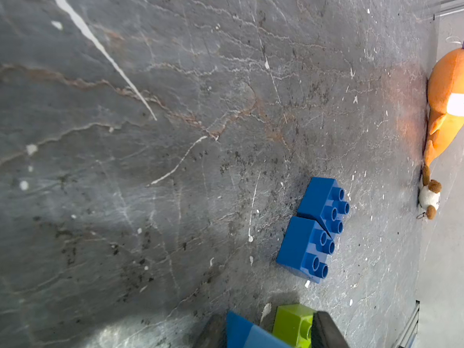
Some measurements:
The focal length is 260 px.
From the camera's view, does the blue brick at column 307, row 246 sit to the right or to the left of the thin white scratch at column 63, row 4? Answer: right
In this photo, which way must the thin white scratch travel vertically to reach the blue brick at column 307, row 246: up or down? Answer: down
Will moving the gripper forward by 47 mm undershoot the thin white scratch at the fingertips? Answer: no
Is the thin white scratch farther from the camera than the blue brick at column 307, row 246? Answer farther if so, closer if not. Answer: closer
